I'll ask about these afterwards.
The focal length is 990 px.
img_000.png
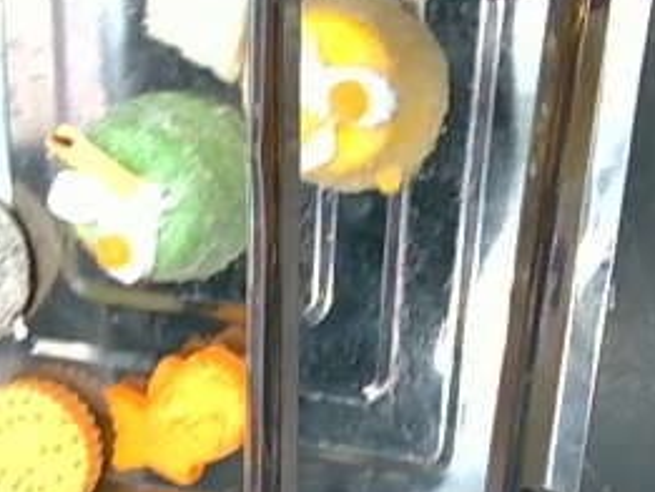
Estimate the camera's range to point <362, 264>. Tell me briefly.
About 12.1 in.
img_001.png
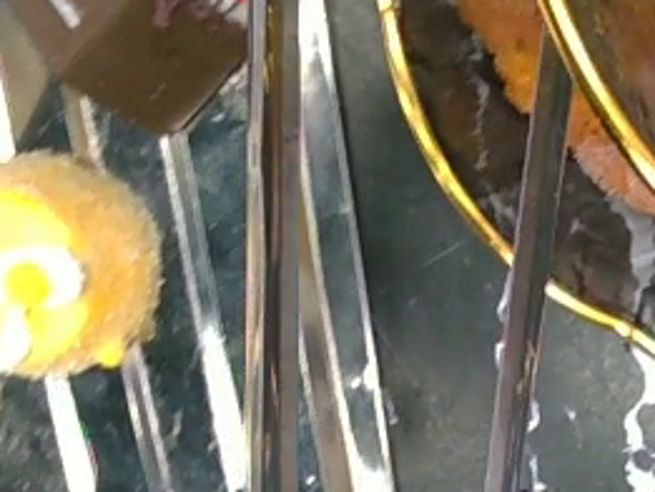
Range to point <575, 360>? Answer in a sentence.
It's roughly 10.1 in from the lens.
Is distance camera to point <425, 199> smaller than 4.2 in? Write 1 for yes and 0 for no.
0
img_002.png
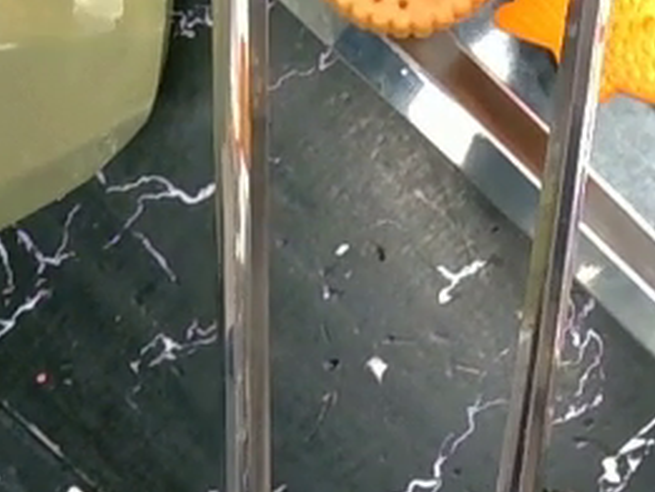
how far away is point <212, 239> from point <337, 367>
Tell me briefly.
Around 1.9 in.
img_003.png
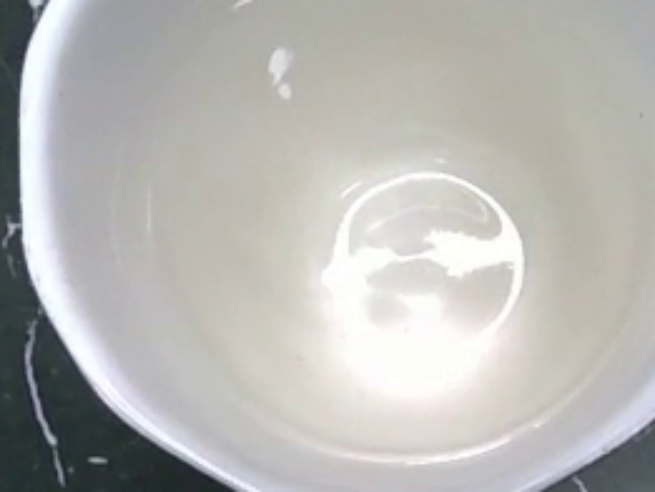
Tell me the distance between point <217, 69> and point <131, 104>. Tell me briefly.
Looks like 0.4 in.
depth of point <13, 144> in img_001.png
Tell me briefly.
Estimated at 10.4 in.
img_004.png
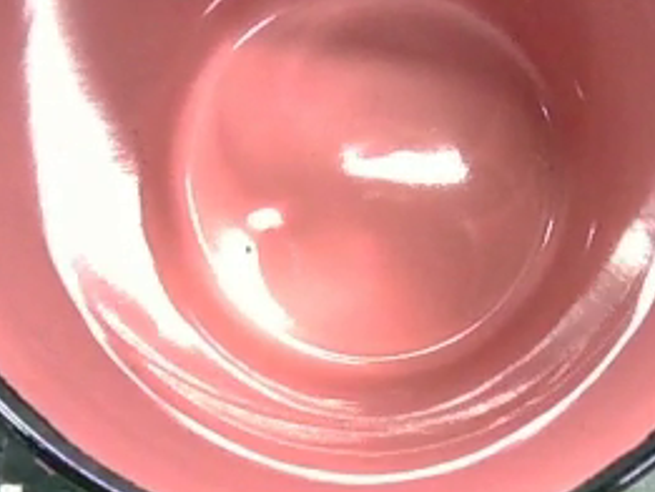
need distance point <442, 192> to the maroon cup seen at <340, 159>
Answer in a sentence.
I'd say 0.5 in.
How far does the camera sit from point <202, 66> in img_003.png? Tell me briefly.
Roughly 4.6 in.
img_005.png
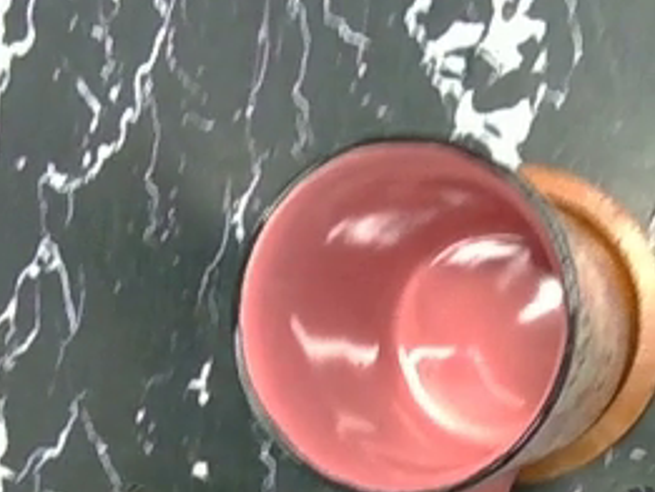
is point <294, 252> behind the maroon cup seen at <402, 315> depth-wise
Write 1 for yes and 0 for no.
0
